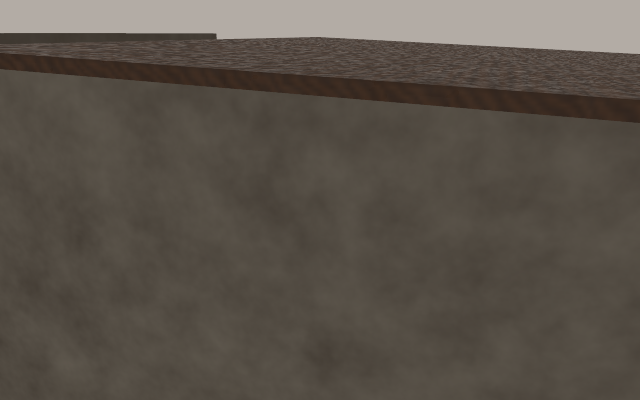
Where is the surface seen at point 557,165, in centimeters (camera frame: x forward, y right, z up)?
(111.2, 54.6, 7.9)

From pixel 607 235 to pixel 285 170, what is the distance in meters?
0.80

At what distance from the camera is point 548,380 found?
128.6cm

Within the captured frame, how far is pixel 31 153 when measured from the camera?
1.53m

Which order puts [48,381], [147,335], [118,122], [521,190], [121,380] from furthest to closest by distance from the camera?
1. [48,381]
2. [121,380]
3. [147,335]
4. [118,122]
5. [521,190]

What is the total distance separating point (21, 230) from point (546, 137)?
5.410ft

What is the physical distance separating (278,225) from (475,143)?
1.874 feet

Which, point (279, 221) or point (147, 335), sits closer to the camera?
point (279, 221)

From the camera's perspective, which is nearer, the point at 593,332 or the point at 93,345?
the point at 593,332

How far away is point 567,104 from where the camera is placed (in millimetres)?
1067

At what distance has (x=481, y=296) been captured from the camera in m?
1.26

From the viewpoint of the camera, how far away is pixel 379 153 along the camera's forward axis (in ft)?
4.00

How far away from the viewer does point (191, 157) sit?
1376mm

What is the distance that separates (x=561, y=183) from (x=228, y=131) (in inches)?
33.28

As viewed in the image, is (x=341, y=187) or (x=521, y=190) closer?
(x=521, y=190)

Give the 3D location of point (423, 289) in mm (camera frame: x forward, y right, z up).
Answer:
(1304, 279, -241)

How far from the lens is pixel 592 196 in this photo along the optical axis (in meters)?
1.11

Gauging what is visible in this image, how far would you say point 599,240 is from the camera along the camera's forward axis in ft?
3.73

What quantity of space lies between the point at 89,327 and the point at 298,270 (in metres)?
0.85

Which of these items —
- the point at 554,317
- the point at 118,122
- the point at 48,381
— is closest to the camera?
the point at 554,317

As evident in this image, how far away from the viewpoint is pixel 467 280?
126.1 centimetres

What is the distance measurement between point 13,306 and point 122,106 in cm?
95.7

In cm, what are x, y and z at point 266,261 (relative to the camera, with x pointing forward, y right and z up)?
(141.5, -15.6, -18.0)
